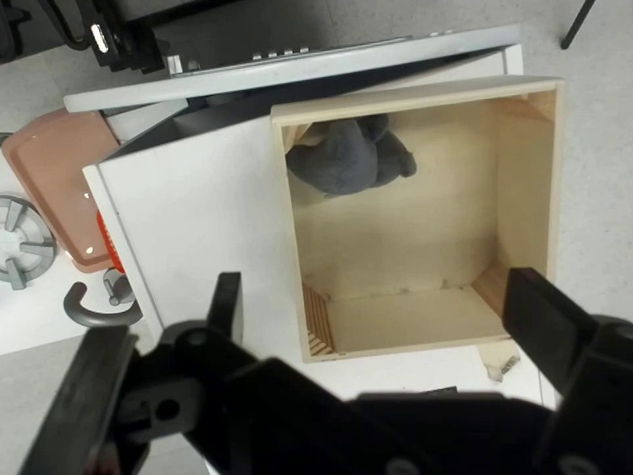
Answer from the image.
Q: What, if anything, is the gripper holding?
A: The gripper does not appear to be holding anything.
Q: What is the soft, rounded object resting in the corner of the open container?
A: A plush toy
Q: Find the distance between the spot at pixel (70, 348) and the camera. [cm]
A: around 131.2 centimetres
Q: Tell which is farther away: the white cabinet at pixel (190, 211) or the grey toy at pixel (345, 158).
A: the white cabinet
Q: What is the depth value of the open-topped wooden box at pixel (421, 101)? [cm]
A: around 21.9 centimetres
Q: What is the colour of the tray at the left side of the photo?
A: Pinkish brown
